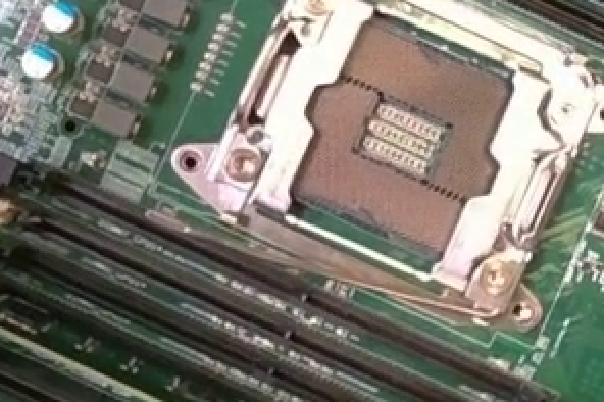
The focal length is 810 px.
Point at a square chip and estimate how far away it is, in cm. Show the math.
Position in the image: (398, 158)
Opposite edges: (314, 100), (495, 169)
Span in the image = sqrt((495 - 314)**2 + (169 - 100)**2) = 194 px
True span ~ 5.0 cm
Depth = focal length * true span / span in the image = 810 * 5.0 / 194 = 20.9 cm
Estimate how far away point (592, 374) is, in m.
0.208
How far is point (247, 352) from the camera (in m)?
0.204
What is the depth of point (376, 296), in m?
0.208
